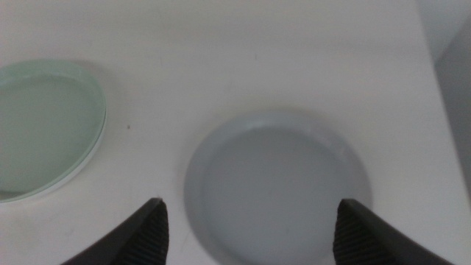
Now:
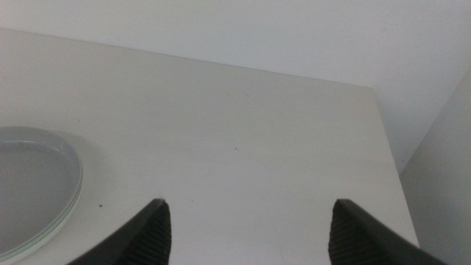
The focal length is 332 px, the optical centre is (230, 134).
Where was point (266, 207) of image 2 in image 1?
[288, 113]
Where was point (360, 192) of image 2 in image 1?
[388, 87]
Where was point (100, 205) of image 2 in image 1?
[128, 127]
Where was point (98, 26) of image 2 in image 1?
out of view
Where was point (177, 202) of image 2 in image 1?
[201, 117]
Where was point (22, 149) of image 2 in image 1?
[43, 81]
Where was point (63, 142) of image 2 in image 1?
[80, 70]
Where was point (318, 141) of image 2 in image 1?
[342, 36]
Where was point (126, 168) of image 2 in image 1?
[147, 89]
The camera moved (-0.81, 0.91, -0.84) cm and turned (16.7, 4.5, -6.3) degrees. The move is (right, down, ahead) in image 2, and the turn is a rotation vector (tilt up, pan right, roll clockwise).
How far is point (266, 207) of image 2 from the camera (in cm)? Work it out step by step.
Same point in image 1: (288, 113)
Lens distortion: small
Corrected for the turn = (288, 113) rotated by (-16.7, -4.5, 6.3) degrees = (259, 216)
Parallax in y = 216 − 207 = 9 px, too small to triangulate
Depth by eye ≈ 39.1 cm
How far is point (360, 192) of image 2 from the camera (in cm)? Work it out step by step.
Same point in image 1: (388, 87)
Lens distortion: small
Corrected for the turn = (388, 87) rotated by (-16.7, -4.5, 6.3) degrees = (357, 200)
Parallax in y = 200 − 192 = 8 px, too small to triangulate
Depth by eye ≈ 42.7 cm
